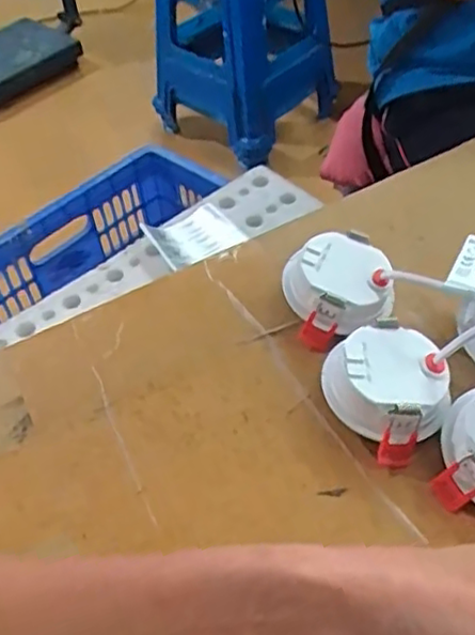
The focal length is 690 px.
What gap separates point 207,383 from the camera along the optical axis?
41.6 centimetres

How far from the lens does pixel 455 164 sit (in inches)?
20.92

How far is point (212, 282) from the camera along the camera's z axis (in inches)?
18.48

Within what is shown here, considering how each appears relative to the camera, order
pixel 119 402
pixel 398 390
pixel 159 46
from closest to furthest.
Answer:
pixel 398 390
pixel 119 402
pixel 159 46

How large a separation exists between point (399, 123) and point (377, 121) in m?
0.05

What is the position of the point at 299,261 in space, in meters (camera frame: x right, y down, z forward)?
(0.039, -0.035, 0.429)

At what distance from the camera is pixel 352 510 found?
0.36 m

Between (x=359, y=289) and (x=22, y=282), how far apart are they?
885 mm

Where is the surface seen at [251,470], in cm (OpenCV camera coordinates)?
(0.8, 8.4, 38.5)

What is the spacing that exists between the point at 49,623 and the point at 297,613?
95 millimetres

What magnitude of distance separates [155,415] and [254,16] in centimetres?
139.7

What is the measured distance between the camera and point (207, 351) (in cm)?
42.9

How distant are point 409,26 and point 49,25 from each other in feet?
6.29

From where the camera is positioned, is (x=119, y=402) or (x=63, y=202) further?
(x=63, y=202)

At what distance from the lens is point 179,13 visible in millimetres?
1721

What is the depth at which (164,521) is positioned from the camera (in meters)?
0.37

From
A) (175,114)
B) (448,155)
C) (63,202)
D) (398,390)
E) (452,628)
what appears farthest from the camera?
(175,114)

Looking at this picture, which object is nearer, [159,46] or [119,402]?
[119,402]

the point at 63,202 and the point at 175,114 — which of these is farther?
the point at 175,114

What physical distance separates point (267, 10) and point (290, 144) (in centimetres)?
42.9

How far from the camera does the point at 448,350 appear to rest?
0.37 m

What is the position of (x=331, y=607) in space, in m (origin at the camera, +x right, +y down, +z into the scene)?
(0.036, 0.111, 0.272)

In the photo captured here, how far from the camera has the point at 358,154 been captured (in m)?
1.09
